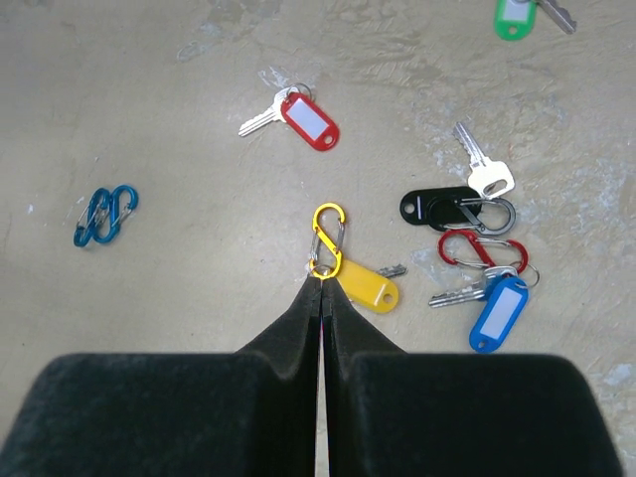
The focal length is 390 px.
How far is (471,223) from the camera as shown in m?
0.235

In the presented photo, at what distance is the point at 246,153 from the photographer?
0.283m

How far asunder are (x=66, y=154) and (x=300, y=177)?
0.214 metres

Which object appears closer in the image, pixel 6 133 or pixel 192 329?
pixel 192 329

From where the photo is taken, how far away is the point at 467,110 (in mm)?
243

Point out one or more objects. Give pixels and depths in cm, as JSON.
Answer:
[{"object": "yellow-tagged key", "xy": [368, 287], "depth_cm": 24.6}, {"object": "yellow clip", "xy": [327, 239], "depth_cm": 25.6}, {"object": "red clip", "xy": [477, 248], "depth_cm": 23.2}, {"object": "red-tagged key", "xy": [309, 122], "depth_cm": 26.7}, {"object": "black-tagged key", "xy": [437, 208], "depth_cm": 24.0}, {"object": "blue-tagged key", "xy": [497, 313], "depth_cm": 22.2}]

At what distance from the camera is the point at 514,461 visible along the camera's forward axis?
0.095ft

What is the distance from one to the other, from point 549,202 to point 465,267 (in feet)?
0.201

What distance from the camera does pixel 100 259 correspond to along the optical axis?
1.022 ft

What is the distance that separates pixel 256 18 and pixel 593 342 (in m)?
0.309

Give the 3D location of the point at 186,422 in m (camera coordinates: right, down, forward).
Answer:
(-0.011, 0.014, 0.031)

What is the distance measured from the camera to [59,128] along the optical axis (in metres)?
0.332

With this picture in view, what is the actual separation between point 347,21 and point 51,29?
0.888ft

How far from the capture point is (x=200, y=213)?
0.951 ft

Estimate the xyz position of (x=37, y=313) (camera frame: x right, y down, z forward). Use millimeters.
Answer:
(-243, 59, 326)

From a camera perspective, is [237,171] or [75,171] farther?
[75,171]

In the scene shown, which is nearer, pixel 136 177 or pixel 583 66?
pixel 583 66

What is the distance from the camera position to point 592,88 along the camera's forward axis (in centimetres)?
22.5
